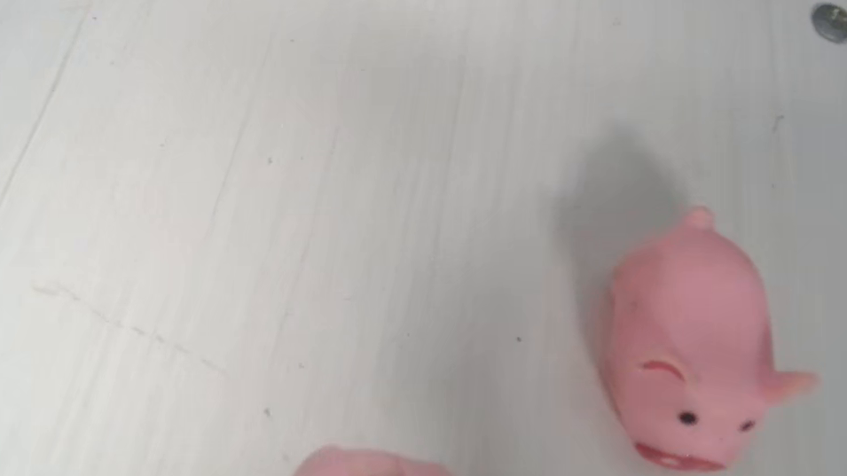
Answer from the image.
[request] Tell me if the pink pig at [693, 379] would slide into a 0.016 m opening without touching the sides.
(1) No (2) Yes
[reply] 1
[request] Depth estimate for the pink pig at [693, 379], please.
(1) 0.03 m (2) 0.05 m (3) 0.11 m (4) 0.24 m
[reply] 3
